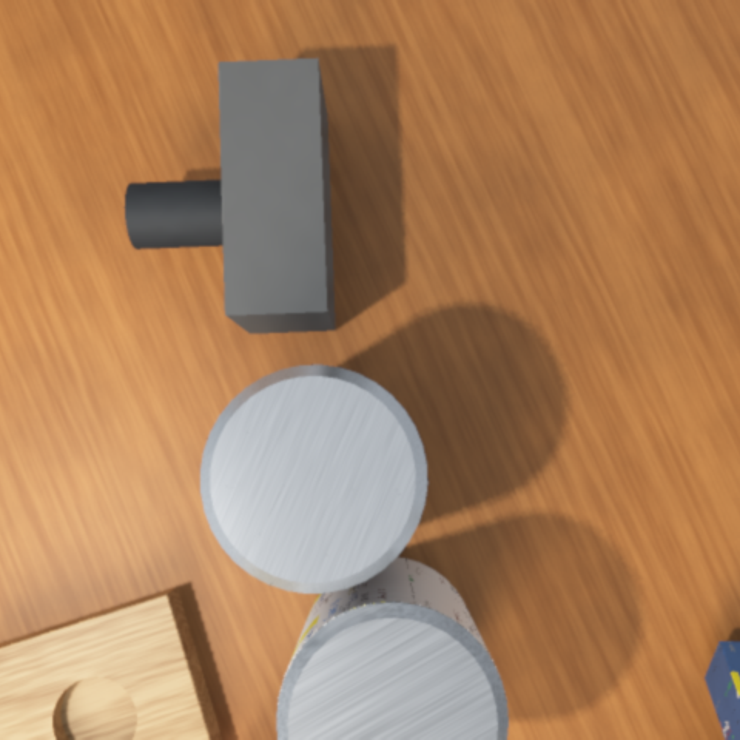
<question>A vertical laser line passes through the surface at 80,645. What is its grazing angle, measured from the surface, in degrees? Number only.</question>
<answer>90</answer>
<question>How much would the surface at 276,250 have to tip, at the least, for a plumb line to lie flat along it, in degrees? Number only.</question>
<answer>90</answer>
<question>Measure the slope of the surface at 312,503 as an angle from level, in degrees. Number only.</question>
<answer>0</answer>
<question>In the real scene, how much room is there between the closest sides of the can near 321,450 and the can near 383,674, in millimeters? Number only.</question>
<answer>7</answer>
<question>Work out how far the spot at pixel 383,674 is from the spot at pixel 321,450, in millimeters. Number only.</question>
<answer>73</answer>
